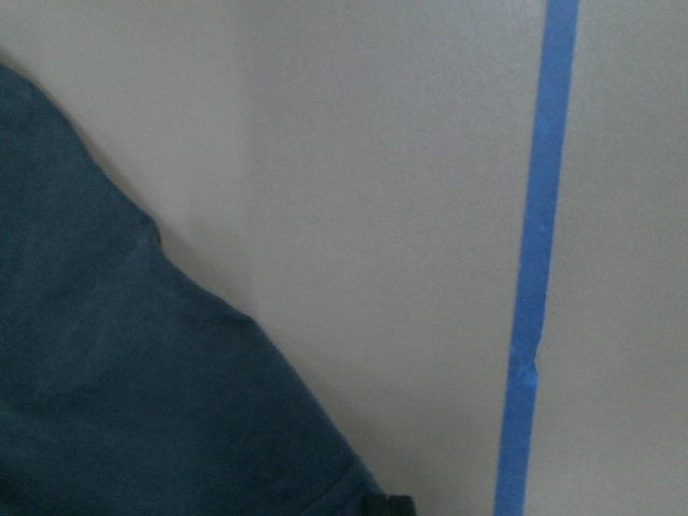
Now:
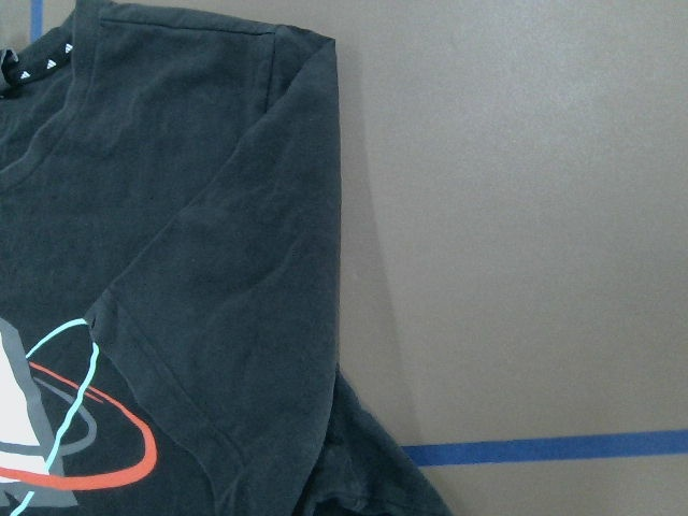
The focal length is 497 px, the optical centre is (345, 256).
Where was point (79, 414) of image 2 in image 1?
out of view
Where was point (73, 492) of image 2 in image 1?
out of view
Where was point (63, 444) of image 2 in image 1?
out of view
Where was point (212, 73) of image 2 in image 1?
out of view
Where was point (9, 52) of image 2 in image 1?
out of view
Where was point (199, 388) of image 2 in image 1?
out of view
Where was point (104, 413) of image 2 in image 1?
out of view
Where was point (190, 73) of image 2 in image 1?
out of view
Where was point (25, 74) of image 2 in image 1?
out of view
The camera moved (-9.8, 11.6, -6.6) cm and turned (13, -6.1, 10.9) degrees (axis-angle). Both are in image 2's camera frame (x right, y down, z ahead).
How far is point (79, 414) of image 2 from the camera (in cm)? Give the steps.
In image 1: out of view, so can't triangulate
Depth: about 28.4 cm
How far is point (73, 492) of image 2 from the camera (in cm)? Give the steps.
In image 1: out of view, so can't triangulate
Depth: about 27.9 cm
